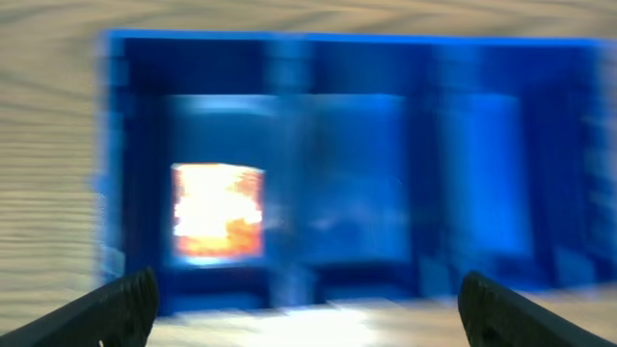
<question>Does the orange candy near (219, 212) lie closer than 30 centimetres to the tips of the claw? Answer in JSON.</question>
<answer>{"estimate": true}</answer>
